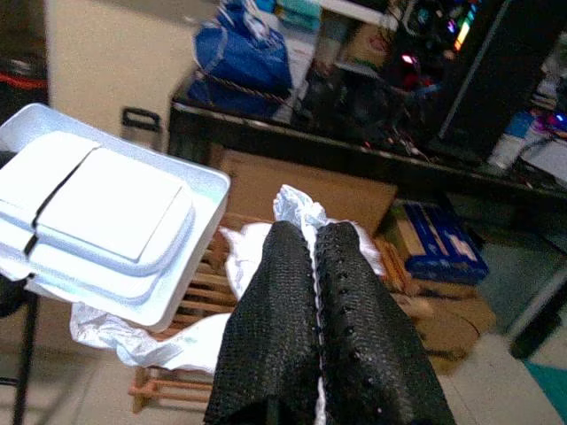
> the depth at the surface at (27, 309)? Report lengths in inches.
26.0 inches.
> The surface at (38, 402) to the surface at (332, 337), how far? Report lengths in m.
1.049 meters.
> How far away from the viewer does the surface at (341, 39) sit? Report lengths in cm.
128.0 centimeters.
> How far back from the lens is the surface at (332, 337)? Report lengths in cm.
6.2 centimeters.
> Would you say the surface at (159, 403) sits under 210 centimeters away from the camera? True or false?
True.
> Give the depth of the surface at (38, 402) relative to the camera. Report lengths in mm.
823 millimeters.
